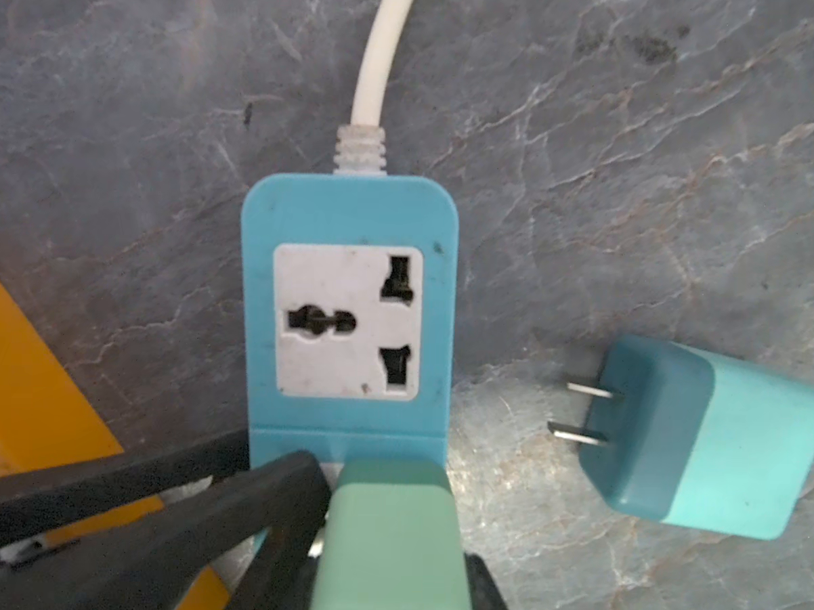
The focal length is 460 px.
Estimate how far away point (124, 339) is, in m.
0.141
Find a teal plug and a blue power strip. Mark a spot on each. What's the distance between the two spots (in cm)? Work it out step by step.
Teal plug: at (701, 434), depth ≈ 11.1 cm
Blue power strip: at (300, 209), depth ≈ 10.1 cm
Difference in the image plane ≈ 10.7 cm
Depth difference = 11.1 - 10.1 = 1.0 cm
Straight-line distance = √(difference in the image plane² + depth difference²) = √(10.7² + 1.0²) = 10.7 cm
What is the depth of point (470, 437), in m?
0.143
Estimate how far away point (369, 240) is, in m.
0.102
